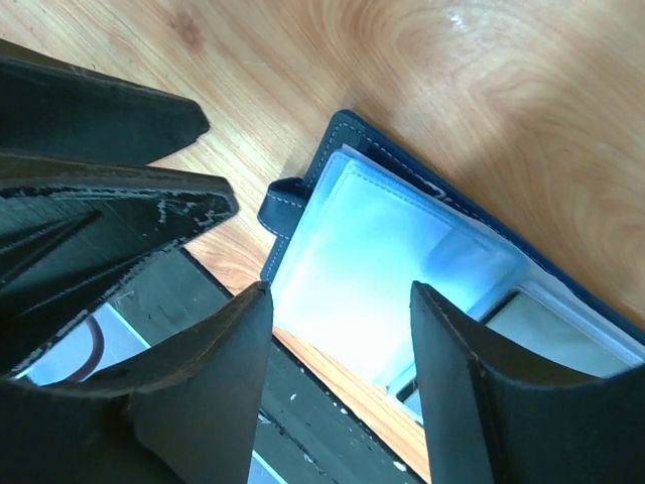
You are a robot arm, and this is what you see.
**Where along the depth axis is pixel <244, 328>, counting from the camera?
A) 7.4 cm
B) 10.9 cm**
B)

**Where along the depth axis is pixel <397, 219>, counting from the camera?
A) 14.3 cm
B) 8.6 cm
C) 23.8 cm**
A)

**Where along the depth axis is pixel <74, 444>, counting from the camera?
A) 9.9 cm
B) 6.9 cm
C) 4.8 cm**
C)

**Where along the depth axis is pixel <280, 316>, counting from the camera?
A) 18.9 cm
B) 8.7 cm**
A)

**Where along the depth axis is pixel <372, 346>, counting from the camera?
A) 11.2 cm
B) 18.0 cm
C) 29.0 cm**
B)

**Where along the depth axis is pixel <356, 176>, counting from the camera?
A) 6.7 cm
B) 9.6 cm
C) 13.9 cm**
C)

